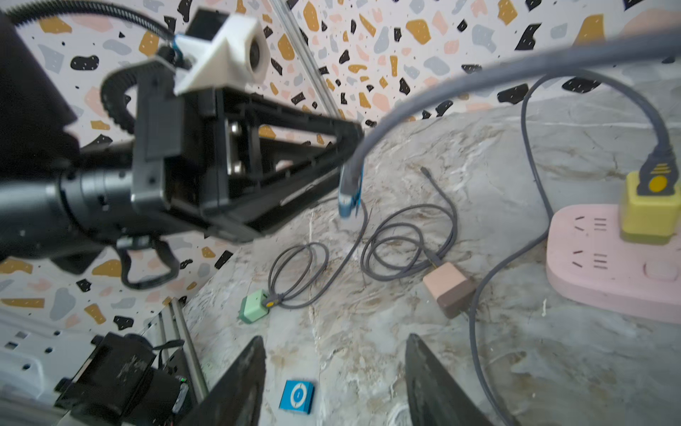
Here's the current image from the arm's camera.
<question>Tell me the distance from the viewpoint to the green charger located at <254, 306>.</question>
<answer>40.9 cm.</answer>
<question>Measure how far the green charger located at <254, 306> and the point at <159, 209> are from each other.</question>
<answer>35.5 cm.</answer>
<question>What's the depth to the pink-brown charger located at <448, 288>?</question>
<answer>26.3 cm.</answer>
<question>Hey, which is nearer the camera, the point at <267, 343> or the point at <159, 209>?</question>
<answer>The point at <159, 209>.</answer>
<question>Does the gap between the lens and the point at <53, 105> exceed 20 cm?</question>
<answer>No.</answer>
<question>Figure out the depth difference between the point at <366, 200> and the closer point at <82, 206></question>
<answer>39.2 cm.</answer>
<question>Which of these two is further from the camera: the point at <607, 147>, the point at <405, 184>?</question>
<answer>The point at <405, 184>.</answer>
